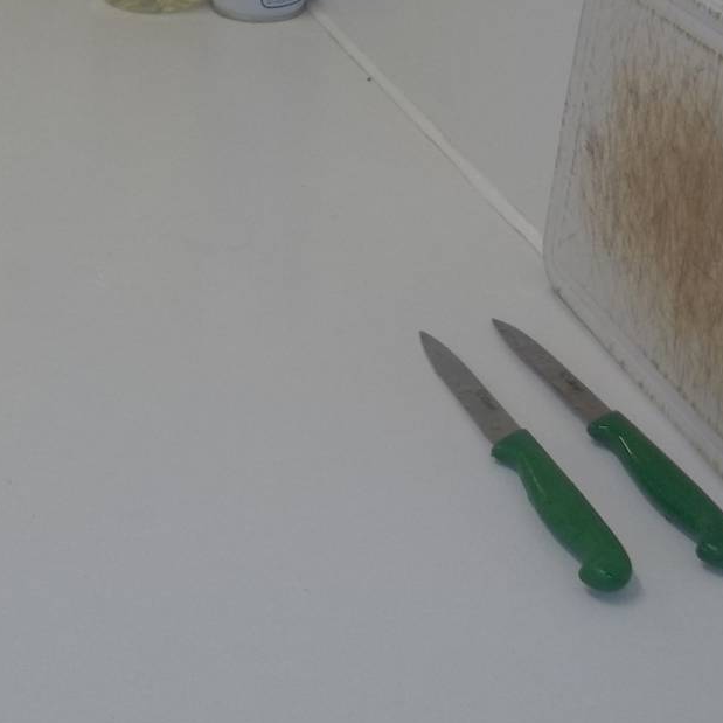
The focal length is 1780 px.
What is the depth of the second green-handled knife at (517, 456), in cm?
72.8
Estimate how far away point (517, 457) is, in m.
0.720
